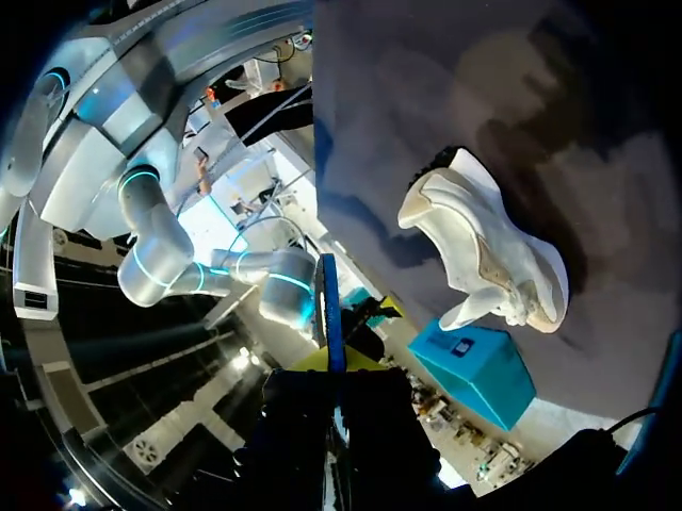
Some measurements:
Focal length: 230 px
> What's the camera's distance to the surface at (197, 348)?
456cm
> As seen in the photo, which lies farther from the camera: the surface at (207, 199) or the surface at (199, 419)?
the surface at (199, 419)
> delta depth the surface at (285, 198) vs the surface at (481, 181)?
364cm
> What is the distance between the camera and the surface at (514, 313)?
20cm
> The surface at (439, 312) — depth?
64cm
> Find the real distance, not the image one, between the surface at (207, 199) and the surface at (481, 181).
206cm
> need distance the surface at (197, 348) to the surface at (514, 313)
614cm
